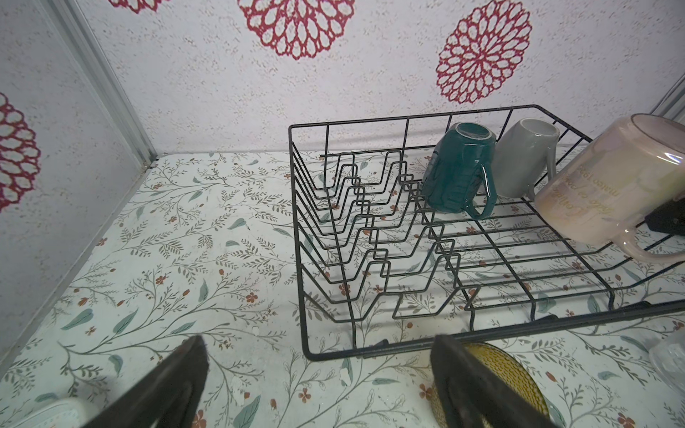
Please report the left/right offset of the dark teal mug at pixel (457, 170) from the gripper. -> 7.3 in right
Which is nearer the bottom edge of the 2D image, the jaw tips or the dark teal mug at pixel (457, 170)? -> the jaw tips
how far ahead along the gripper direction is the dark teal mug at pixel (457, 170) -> 10.4 in
